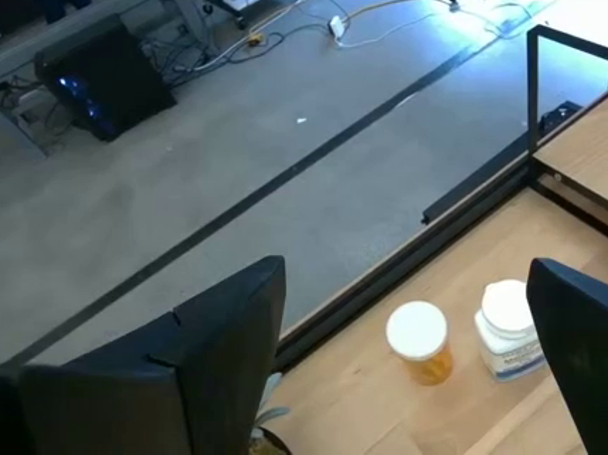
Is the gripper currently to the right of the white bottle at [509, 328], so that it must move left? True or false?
False
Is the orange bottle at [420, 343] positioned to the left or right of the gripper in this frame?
Right
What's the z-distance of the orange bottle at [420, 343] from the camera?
329 mm
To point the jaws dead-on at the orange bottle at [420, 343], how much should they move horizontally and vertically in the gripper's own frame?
Right by 28 mm / down by 151 mm
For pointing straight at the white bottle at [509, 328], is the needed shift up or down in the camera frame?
Down
